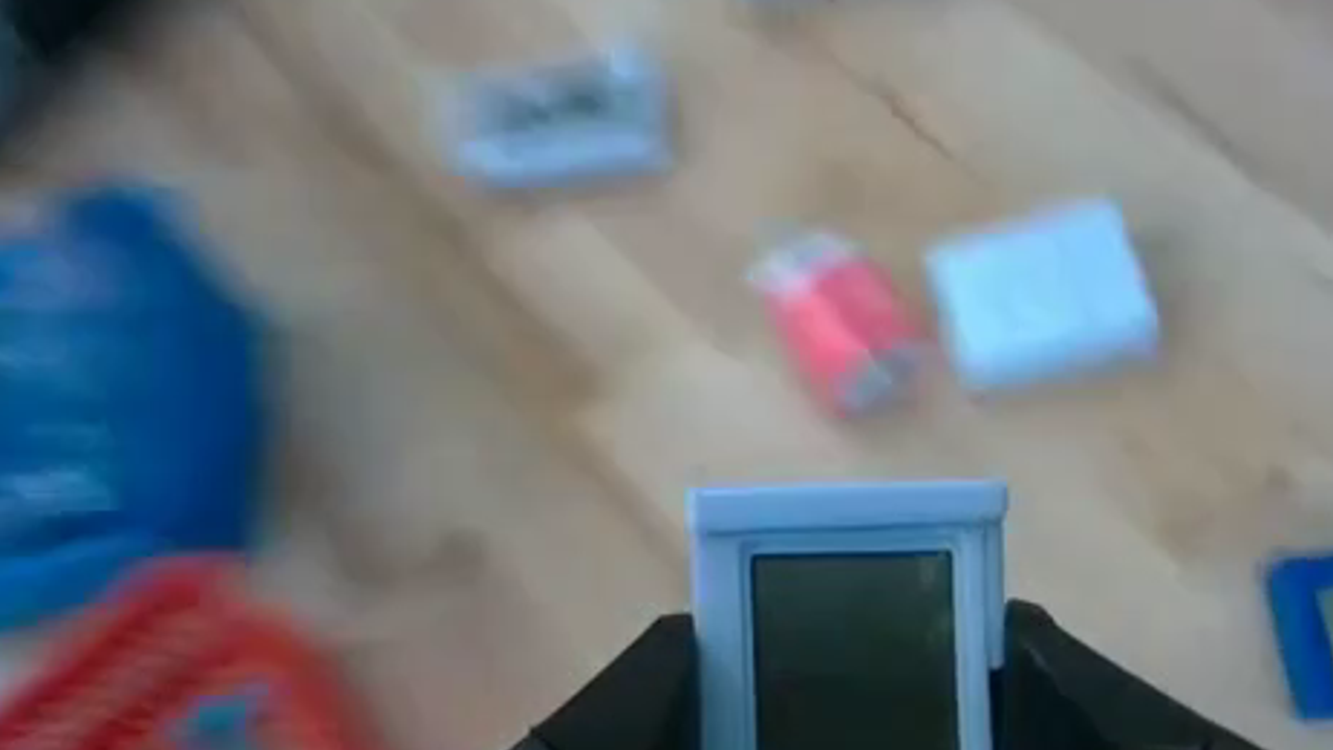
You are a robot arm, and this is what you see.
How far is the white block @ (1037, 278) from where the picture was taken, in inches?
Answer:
8.9 inches
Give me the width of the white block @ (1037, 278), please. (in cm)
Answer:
4.8 centimetres
